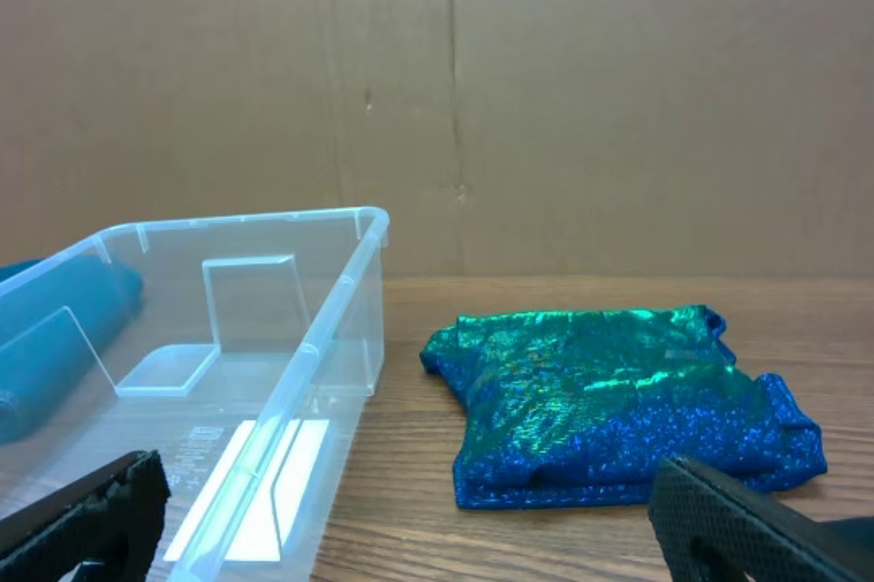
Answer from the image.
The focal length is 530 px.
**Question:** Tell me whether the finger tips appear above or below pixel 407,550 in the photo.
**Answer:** The finger tips appear above pixel 407,550 in the photo.

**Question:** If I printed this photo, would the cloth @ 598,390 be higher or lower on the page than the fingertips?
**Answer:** In the photo, the cloth @ 598,390 appears higher than the fingertips.

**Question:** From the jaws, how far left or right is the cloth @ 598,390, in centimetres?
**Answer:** 11.9 cm right.

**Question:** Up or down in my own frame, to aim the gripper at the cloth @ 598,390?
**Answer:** It's down.

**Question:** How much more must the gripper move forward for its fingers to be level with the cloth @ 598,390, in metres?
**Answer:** Estimated 0.203 m.

